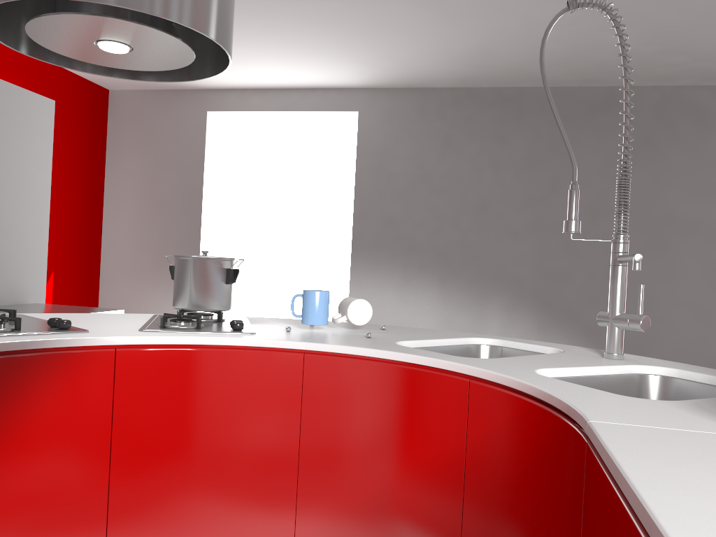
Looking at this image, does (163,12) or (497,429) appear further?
(163,12)

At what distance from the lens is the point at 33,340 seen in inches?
53.7

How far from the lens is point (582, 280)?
4.95 m

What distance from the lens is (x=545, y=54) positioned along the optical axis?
427 cm

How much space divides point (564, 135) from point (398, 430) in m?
0.85

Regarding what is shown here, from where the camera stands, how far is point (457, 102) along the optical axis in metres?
5.15

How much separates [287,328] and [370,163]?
370 centimetres

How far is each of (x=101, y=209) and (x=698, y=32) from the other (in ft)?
16.4

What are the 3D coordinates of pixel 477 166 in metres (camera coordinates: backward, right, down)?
(-5.12, 0.98, -0.84)

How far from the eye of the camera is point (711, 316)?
4754 mm

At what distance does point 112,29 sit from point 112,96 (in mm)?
4631

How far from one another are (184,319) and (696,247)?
4.34 m

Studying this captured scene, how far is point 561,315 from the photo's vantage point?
16.3ft

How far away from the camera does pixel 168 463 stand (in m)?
1.55

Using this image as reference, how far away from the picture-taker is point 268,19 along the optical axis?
3921 mm

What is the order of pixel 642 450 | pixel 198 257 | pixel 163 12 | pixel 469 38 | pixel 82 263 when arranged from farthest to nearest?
pixel 82 263
pixel 469 38
pixel 198 257
pixel 163 12
pixel 642 450

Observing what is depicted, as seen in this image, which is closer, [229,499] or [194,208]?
[229,499]

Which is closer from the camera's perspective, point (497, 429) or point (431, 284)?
point (497, 429)

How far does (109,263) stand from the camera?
5805 mm

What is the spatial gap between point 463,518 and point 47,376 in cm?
96

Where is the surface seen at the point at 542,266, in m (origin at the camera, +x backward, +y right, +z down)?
(-5.01, 1.49, -0.01)

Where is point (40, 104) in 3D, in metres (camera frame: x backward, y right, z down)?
(-4.52, -2.32, -1.20)

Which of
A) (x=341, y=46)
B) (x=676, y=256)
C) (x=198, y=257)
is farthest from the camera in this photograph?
(x=676, y=256)
